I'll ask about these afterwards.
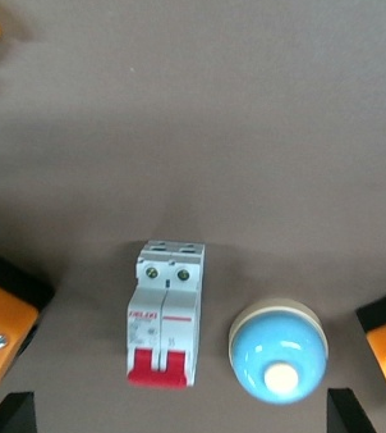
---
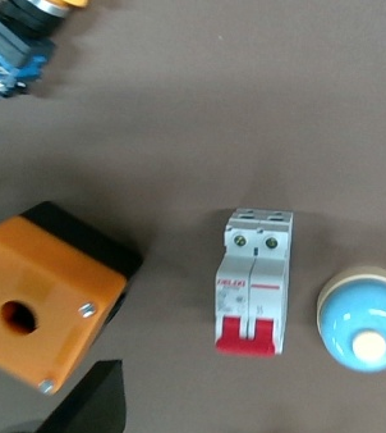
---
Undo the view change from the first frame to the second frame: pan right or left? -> right
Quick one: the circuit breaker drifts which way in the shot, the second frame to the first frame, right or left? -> left
